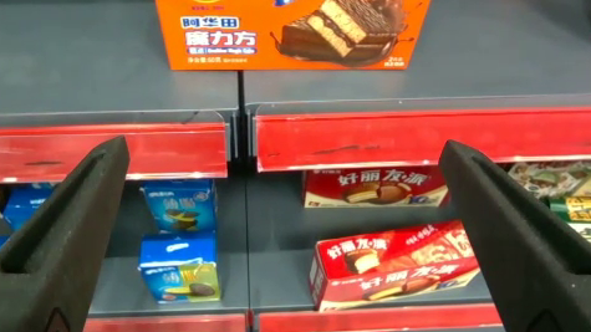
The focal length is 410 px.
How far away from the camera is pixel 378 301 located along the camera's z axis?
0.610m

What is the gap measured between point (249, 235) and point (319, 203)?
0.426 feet

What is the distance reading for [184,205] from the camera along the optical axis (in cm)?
57.6

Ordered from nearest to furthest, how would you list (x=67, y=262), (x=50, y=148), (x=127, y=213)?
1. (x=67, y=262)
2. (x=50, y=148)
3. (x=127, y=213)

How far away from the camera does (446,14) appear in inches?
14.13

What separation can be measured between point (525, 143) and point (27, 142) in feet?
1.157

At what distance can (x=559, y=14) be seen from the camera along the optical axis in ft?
1.211

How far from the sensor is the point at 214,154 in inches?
11.11

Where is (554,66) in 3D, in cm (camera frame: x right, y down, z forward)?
(19.7, -7.6, 32.8)

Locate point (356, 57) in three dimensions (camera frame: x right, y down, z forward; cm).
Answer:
(4.4, -7.9, 30.1)

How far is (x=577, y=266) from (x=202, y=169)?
23.4cm

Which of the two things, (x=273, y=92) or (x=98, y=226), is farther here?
(x=273, y=92)

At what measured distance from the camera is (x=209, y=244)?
0.519 m

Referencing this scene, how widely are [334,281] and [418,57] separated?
31.4cm

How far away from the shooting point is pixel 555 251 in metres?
0.089

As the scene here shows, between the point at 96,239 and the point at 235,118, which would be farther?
the point at 235,118

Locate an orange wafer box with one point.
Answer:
[290,3]

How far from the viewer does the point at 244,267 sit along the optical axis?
63.3 centimetres
